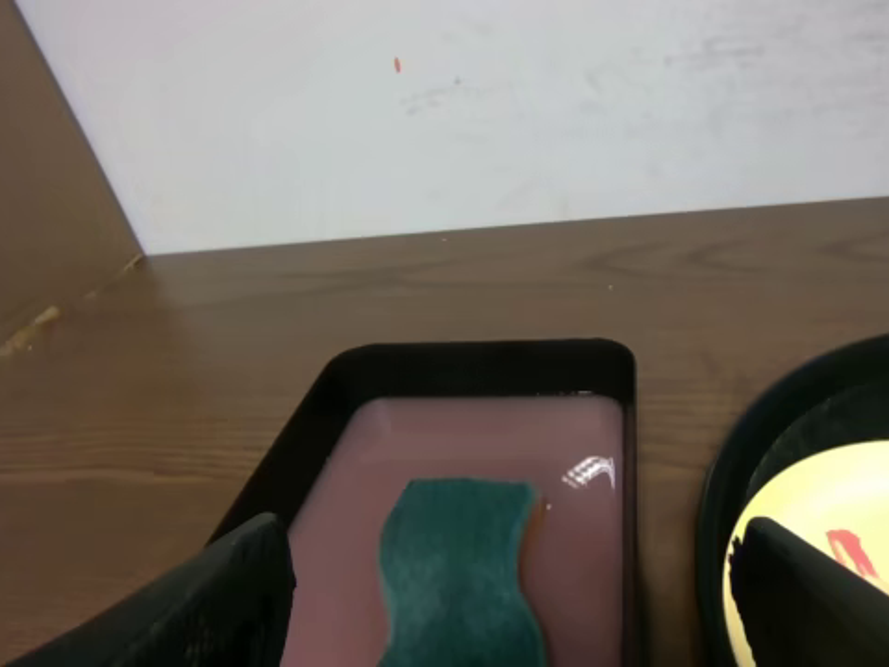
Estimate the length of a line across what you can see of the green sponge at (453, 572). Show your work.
Physical size ≈ 5.9 cm
Opposite edges: (380, 572), (517, 572)
Size in the image = 517 − 380 = 137 px
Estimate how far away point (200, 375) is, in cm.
45.7
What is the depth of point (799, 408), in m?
0.330
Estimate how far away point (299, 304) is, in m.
0.533
